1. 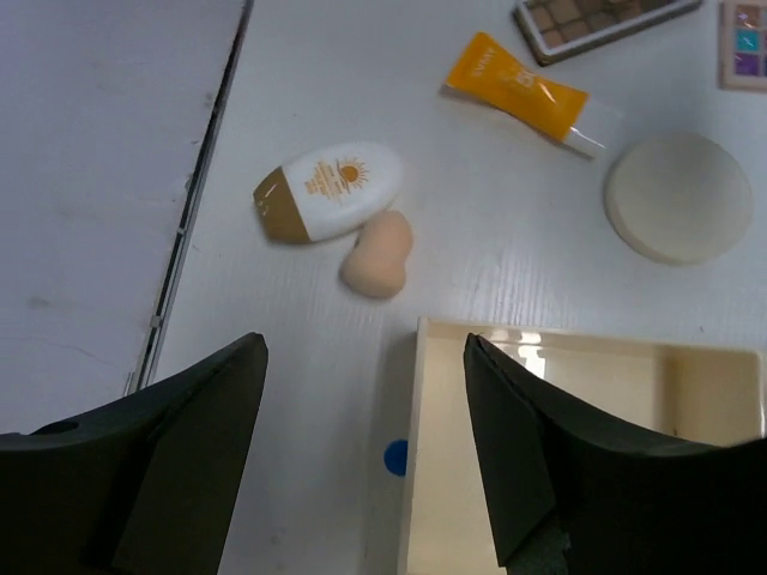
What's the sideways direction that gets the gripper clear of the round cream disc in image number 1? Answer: left
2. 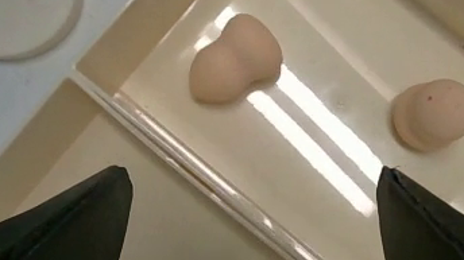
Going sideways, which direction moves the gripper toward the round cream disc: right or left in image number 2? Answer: left
